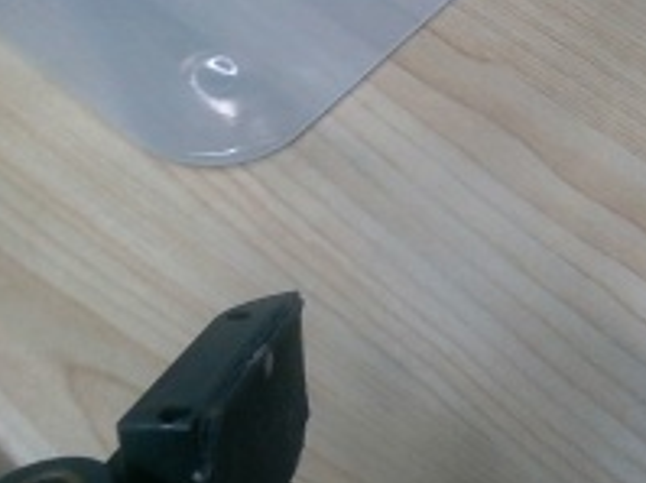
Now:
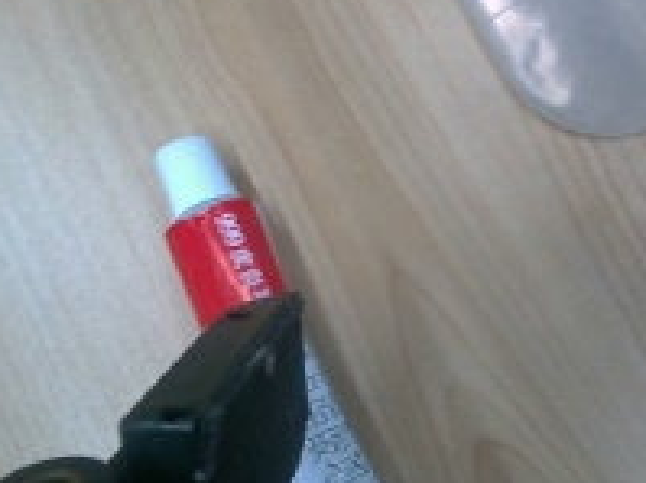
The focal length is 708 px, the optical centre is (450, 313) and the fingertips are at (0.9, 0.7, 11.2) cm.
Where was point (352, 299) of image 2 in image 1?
[28, 416]
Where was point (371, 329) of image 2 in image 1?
[60, 439]
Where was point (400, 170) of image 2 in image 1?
[48, 266]
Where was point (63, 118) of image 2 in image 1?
out of view
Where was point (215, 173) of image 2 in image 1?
out of view
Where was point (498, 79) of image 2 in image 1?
[128, 146]
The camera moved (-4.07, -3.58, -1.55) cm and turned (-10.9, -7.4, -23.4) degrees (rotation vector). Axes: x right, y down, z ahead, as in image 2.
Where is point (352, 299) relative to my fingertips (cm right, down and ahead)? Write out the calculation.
Match in image 1: (28, 416)
Lens distortion: small
Corrected for the turn = (28, 416) rotated by (10.9, 7.4, 23.4) degrees = (158, 133)
Disparity in x = 158 − 352 = -194 px
Pixels from centre = 158 − 450 = -292 px
Depth = (focal length × move right − pixels from centre × move ahead) ÷ disparity = (708 × (-4.07) − (-292) × (-1.55)) ÷ (-194) = (-2881.56 − 452.6) ÷ (-194) = -3334.16 ÷ (-194) = 17.2 cm
Right of the camera = (x − centre x) × depth ÷ focal length = (352 − 450) × 17.2 ÷ 708 = -2.4 cm
Down from the camera = (y − centre y) × depth ÷ focal length = (299 − 313) × 17.2 ÷ 708 = -0.3 cm
From the fingertips = (right, down, depth) − fingertips = (-2.4, -0.3, 17.2) − (0.9, 0.7, 11.2) = (-3.3, -1.0, 6.0) cm
Between the fingers? no
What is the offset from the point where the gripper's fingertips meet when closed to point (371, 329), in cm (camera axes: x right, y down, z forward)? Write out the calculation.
Match in image 1: (60, 439)
Lens distortion: small
Corrected for the turn = (60, 439) rotated by (10.9, 7.4, 23.4) degrees = (178, 165)
Disparity in x = 178 − 371 = -193 px
Pixels from centre = 178 − 450 = -272 px
Depth = (focal length × move right − pixels from centre × move ahead) ÷ disparity = (708 × (-4.07) − (-272) × (-1.55)) ÷ (-193) = (-2881.56 − 421.6) ÷ (-193) = -3303.16 ÷ (-193) = 17.1 cm
Right of the camera = (x − centre x) × depth ÷ focal length = (371 − 450) × 17.1 ÷ 708 = -1.9 cm
Down from the camera = (y − centre y) × depth ÷ focal length = (329 − 313) × 17.1 ÷ 708 = 0.4 cm
From the fingertips = (right, down, depth) − fingertips = (-1.9, 0.4, 17.1) − (0.9, 0.7, 11.2) = (-2.8, -0.3, 5.9) cm
Between the fingers? no
